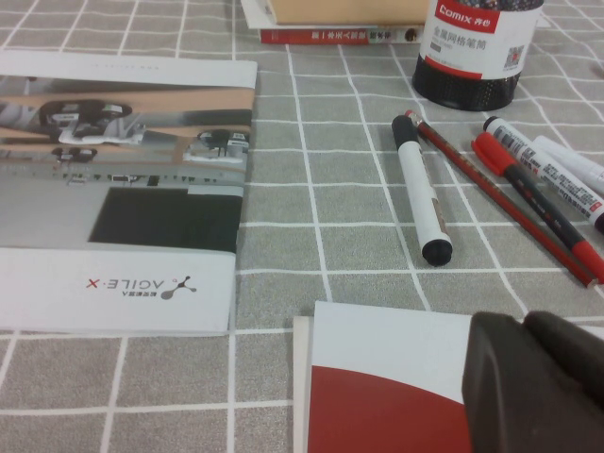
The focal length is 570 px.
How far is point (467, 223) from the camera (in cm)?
34.2
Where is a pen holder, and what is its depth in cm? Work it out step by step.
Position in the image: (477, 40)
Endpoints: (423, 37), (524, 60)
Apparent size = √((524 - 423)² + (60 - 37)²) = 104 px
Actual size ≈ 7.8 cm
Depth = focal length × actual size / apparent size = 570 × 7.8 / 104 = 42.8 cm
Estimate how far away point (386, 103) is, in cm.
45.3
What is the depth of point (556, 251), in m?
0.321
